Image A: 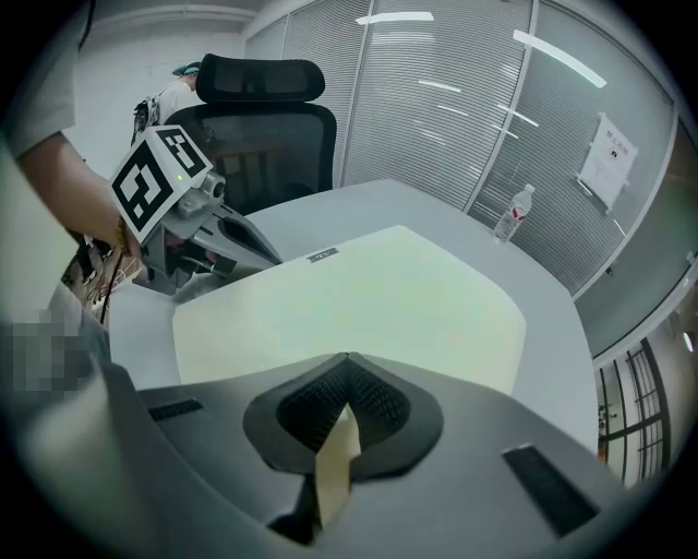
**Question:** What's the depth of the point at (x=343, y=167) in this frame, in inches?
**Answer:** ~50.8 inches

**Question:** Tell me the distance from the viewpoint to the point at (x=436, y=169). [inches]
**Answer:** ~35.1 inches

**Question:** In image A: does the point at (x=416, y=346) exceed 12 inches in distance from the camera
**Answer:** No

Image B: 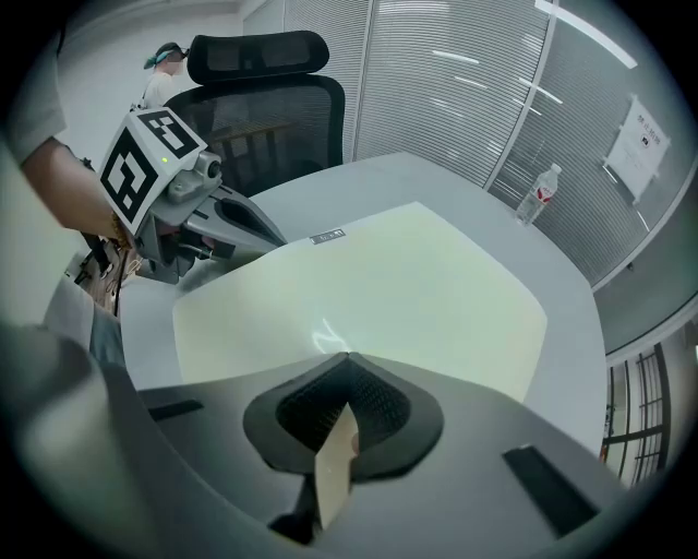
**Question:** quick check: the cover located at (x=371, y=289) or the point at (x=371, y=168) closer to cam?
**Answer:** The cover located at (x=371, y=289)

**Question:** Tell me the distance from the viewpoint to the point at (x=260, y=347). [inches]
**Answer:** ~4.8 inches

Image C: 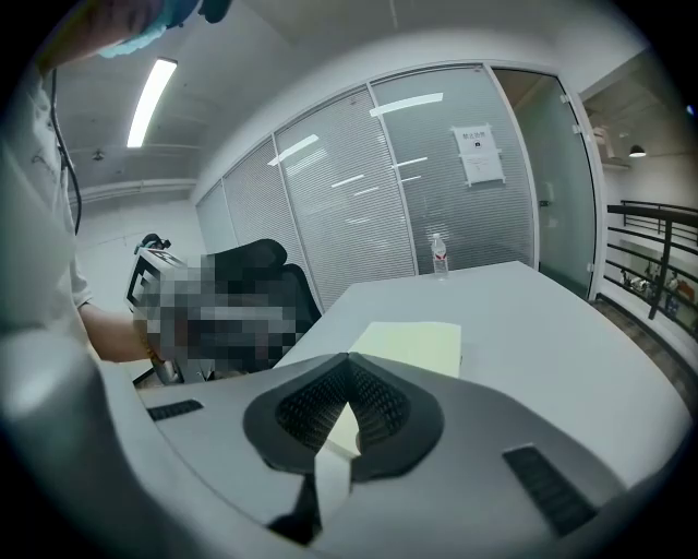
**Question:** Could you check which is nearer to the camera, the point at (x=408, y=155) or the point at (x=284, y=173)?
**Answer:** The point at (x=408, y=155)

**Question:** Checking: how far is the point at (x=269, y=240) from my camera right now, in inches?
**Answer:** ~26.4 inches

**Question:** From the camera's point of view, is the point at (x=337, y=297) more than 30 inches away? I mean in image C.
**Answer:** Yes

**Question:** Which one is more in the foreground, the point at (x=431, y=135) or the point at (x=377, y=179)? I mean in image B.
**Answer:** The point at (x=377, y=179)

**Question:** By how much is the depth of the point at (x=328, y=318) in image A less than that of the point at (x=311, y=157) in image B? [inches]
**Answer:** 11.4 inches

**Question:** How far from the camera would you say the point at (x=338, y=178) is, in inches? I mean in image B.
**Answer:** ~14.4 inches

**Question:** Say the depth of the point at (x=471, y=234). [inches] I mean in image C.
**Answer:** ~42.9 inches

